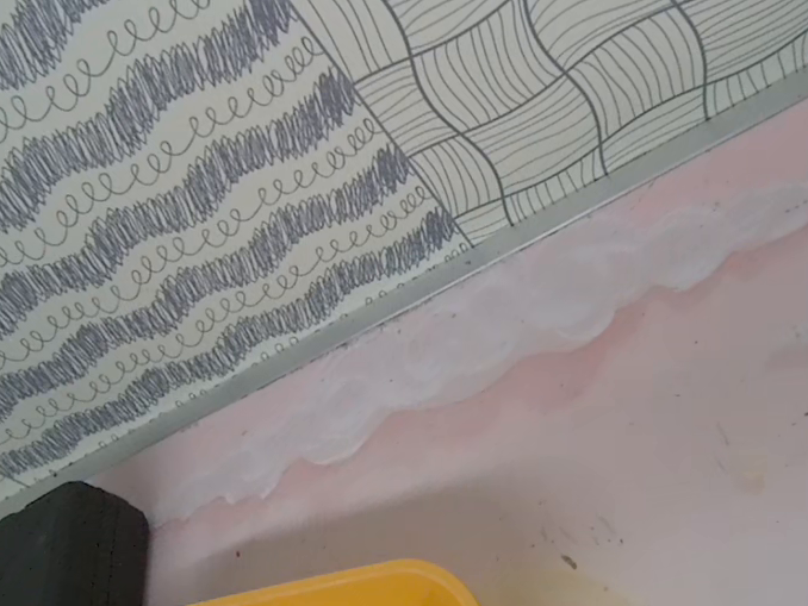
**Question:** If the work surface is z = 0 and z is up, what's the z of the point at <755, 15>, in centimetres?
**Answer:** 3.5 cm

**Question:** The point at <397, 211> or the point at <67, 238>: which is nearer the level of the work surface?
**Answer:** The point at <397, 211>

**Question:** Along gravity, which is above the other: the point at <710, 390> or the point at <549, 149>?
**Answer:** The point at <549, 149>

